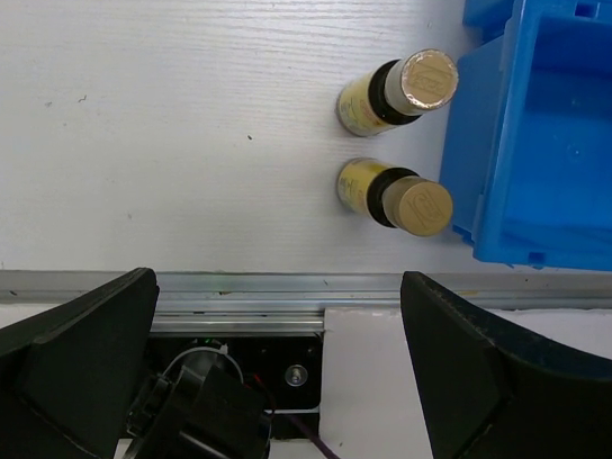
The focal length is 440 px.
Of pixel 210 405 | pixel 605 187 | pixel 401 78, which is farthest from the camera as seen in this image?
pixel 605 187

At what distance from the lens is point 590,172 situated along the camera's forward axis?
376 mm

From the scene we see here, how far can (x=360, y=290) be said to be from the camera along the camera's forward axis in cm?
38.3

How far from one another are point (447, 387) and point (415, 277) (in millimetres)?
37

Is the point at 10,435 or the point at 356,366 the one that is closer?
the point at 10,435

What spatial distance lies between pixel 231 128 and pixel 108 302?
0.843 feet

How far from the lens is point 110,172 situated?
34.7 centimetres

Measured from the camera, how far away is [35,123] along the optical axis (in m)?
0.34

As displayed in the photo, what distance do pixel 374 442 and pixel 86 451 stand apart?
14.07 inches

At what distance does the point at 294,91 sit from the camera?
1.139 ft

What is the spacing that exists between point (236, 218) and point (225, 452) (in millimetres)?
177

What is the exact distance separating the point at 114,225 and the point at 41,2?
0.572 feet

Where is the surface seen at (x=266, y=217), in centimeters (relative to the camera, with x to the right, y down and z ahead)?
(-3.3, -1.0, 36.4)

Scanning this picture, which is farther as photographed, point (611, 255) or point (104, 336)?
point (611, 255)

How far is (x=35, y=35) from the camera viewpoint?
1.061 feet

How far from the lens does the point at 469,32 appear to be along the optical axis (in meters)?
0.35

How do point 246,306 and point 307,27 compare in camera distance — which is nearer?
point 307,27

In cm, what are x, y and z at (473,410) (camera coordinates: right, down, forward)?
(3.3, 3.6, 8.9)

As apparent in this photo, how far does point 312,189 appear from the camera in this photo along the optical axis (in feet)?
1.19

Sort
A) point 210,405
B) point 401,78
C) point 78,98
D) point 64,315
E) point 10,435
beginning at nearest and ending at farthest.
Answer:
point 10,435
point 64,315
point 401,78
point 210,405
point 78,98

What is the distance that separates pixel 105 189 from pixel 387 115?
233 mm

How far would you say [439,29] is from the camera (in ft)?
1.14

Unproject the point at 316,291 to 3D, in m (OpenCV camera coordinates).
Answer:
(0.009, 0.054, 0.380)
